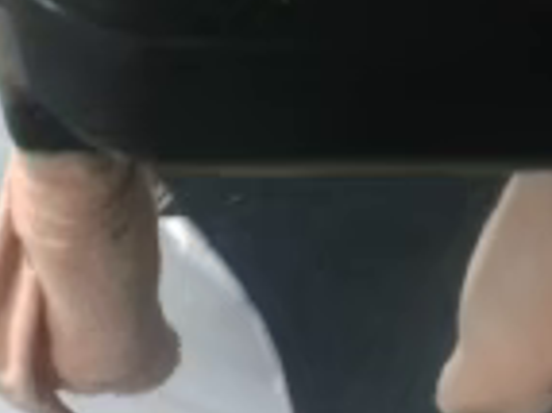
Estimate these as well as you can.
In the real scene, the spot at <303, 341> and the spot at <229, 302> are separated by 0.118 metres, point to point.
From the lens, the spot at <179, 391> is about 0.967 metres away.
From where the picture was taken, the spot at <414, 198> is about 0.992 metres away.
Seen from the camera, the spot at <438, 368> lies at a depth of 0.914 metres.
The spot at <453, 291> is at a depth of 0.925 metres.
